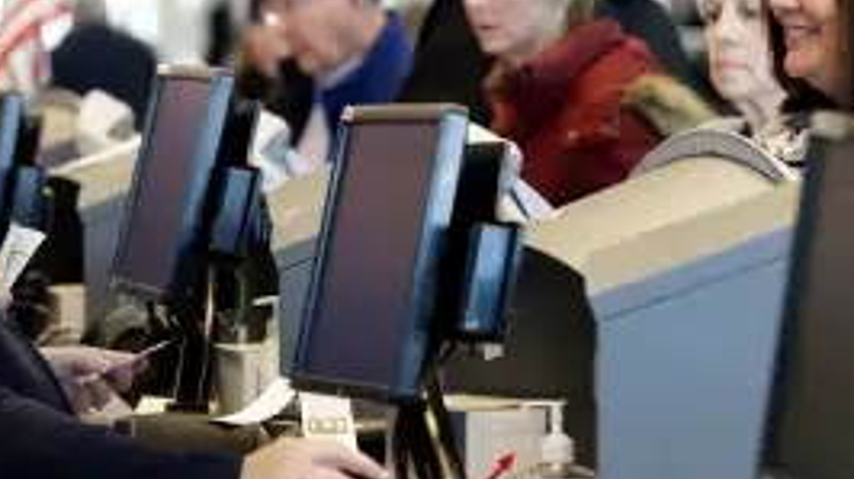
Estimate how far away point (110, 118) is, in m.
10.344
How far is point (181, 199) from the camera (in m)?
5.715
